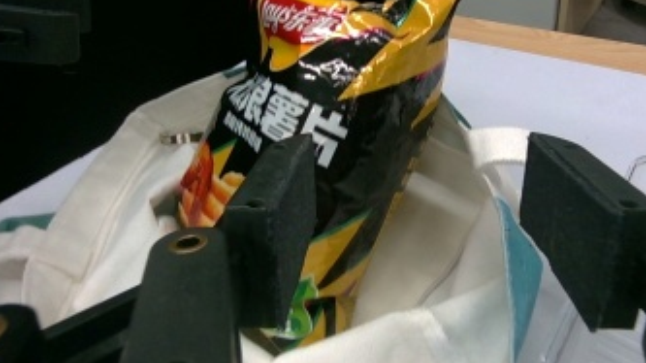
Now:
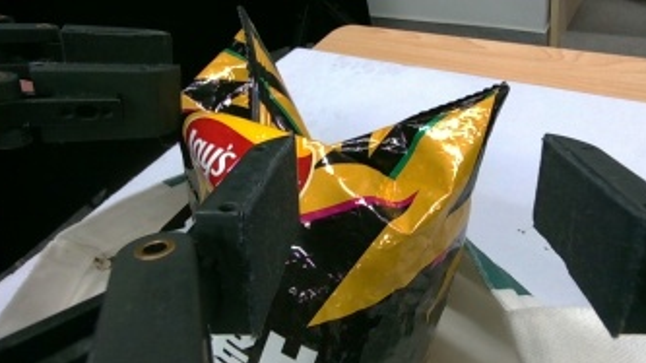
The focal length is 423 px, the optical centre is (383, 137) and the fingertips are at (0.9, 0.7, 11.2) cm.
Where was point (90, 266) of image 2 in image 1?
[156, 140]
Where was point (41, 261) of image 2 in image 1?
[125, 126]
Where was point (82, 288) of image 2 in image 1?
[148, 156]
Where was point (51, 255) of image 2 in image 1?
[131, 123]
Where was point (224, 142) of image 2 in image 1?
[289, 3]
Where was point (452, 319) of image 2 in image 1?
[425, 182]
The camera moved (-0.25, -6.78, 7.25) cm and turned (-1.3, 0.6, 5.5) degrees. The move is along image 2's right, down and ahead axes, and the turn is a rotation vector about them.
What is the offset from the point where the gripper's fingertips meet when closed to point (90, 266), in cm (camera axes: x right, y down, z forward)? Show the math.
Same point in image 1: (156, 140)
Lens distortion: small
With the camera's turn undone = (156, 140) rotated by (1.3, -0.6, -5.5) degrees = (151, 152)
Disparity in y = 152 - 266 = -114 px
Pixels from centre = 152 - 137 = 15 px
Depth = (focal length * move down - pixels from centre * move ahead) / disparity = (423 * (-6.78) - 15 * 7.25) / (-114) = (-2867.94 - 108.75) / (-114) = -2976.69 / (-114) = 26.1 cm
Right of the camera: about -18.3 cm
Down from the camera: about 8.1 cm
From the fingertips = (right, down, depth) - fingertips = (-18.3, 8.1, 26.1) - (0.9, 0.7, 11.2) = (-19.2, 7.4, 14.9) cm
Between the fingers? no
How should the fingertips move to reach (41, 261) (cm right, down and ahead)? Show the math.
Same point in image 1: (125, 126)
Lens distortion: small
With the camera's turn undone = (125, 126) rotated by (1.3, -0.6, -5.5) degrees = (119, 141)
Disparity in y = 141 - 261 = -120 px
Pixels from centre = 141 - 137 = 4 px
Depth = (focal length * move down - pixels from centre * move ahead) / disparity = (423 * (-6.78) - 4 * 7.25) / (-120) = (-2867.94 - 29) / (-120) = -2896.94 / (-120) = 24.1 cm
Right of the camera: about -19.7 cm
Down from the camera: about 7.1 cm
From the fingertips = (right, down, depth) - fingertips = (-19.7, 7.1, 24.1) - (0.9, 0.7, 11.2) = (-20.6, 6.4, 12.9) cm
Between the fingers? no
